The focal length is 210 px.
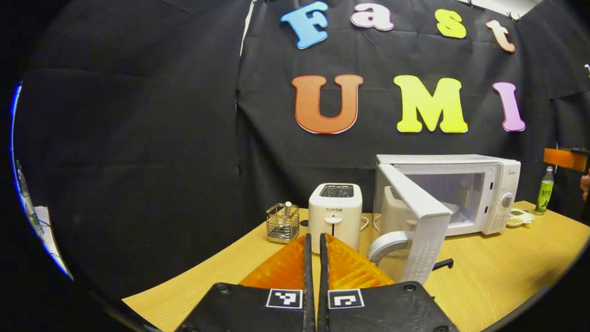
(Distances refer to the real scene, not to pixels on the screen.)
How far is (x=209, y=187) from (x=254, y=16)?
1.014m

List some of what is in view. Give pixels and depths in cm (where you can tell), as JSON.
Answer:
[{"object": "toaster", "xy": [334, 208], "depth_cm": 39.7}, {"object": "microwave oven", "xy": [476, 186], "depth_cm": 37.5}, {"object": "table", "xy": [507, 272]}, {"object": "wire holder", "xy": [284, 222]}, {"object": "bottle", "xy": [545, 189]}, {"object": "divided dish", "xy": [518, 218]}]

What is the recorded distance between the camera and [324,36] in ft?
2.563

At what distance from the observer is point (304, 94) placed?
814 mm

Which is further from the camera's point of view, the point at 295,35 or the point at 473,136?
the point at 295,35

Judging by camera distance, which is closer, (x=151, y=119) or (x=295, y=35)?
(x=151, y=119)

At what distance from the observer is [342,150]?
0.793 meters

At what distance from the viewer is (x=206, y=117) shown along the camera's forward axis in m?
0.727

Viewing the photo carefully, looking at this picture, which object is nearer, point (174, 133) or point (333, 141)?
point (174, 133)

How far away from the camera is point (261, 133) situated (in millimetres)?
855

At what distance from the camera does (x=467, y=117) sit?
24.28 inches

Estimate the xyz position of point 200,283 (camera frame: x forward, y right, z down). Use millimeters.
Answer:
(287, -180, 246)

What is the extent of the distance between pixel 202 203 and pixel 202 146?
0.815 ft

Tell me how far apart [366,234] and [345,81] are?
674 millimetres

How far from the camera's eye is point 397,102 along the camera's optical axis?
0.722 meters

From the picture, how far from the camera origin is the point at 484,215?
33.9cm

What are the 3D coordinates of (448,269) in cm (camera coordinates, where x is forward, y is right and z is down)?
(28.3, 30.5, 26.2)

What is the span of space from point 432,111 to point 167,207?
1120mm
